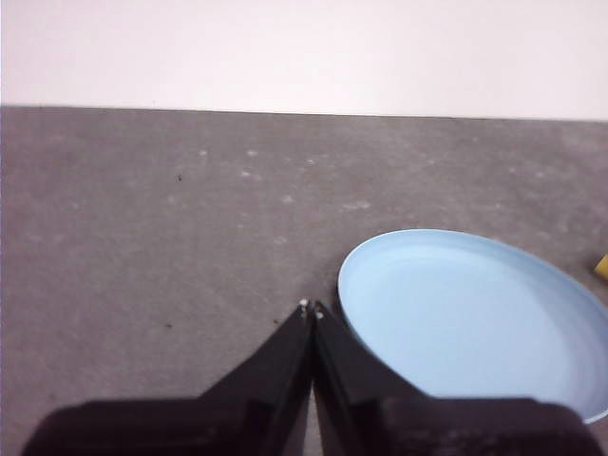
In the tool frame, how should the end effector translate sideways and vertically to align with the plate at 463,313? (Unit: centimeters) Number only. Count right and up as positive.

(11.8, -10.7)

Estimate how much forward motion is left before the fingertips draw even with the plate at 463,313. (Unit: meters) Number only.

0.177

